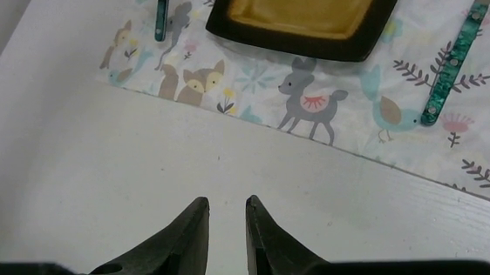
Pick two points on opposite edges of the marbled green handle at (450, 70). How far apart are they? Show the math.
True size ~ 11.7 cm
Endpoints: (424, 125), (482, 4)
Apparent size = sqrt((482 - 424)**2 + (125 - 4)**2) = 134 px
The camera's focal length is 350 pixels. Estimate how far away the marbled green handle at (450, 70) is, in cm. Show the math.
Distance = focal length * true size / apparent size = 350 * 11.7 / 134 = 30.6 cm
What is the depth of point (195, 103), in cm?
39.7
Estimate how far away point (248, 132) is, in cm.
35.8
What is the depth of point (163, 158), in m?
0.396
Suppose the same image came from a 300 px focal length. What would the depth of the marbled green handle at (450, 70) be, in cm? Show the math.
Distance = focal length * true size / apparent size = 300 * 11.7 / 134 = 26.2 cm
